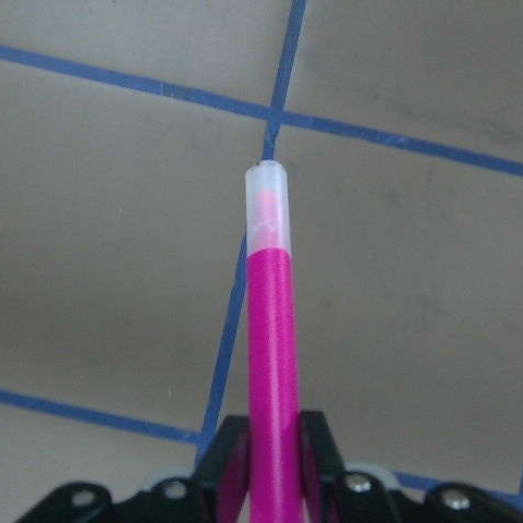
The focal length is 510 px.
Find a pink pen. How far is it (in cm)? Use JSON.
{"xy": [274, 387], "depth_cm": 14.9}
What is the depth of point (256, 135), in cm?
36.9
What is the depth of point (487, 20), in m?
0.372
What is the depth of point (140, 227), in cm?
36.7
